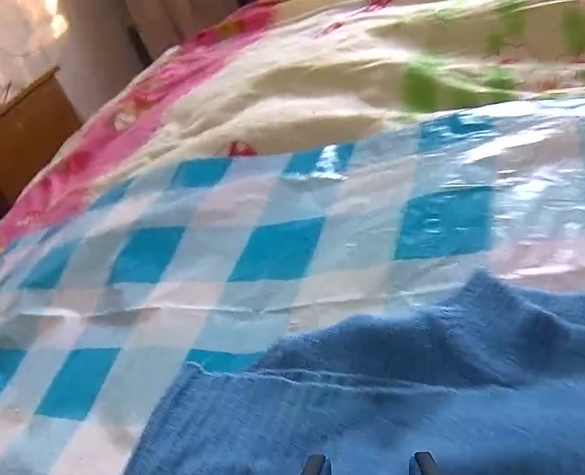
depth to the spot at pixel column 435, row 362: 203 millimeters
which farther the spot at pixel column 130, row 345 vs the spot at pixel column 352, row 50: The spot at pixel column 352, row 50
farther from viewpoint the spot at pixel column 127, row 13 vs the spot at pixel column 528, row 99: The spot at pixel column 127, row 13
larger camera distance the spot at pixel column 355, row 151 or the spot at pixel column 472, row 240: The spot at pixel column 355, row 151
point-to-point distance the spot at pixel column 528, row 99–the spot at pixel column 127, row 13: 2301 millimeters
